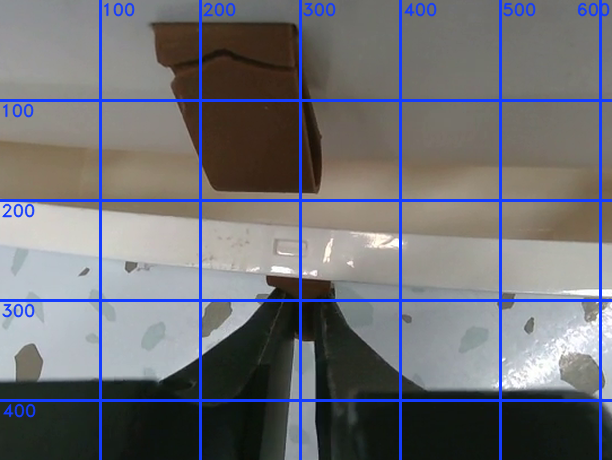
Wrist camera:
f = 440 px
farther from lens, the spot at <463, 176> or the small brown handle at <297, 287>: The spot at <463, 176>
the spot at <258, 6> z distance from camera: 62 millimeters
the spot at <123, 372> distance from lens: 200 millimeters
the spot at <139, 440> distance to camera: 39 millimeters
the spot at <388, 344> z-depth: 183 millimeters
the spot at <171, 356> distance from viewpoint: 197 millimeters
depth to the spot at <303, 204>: 188 millimeters
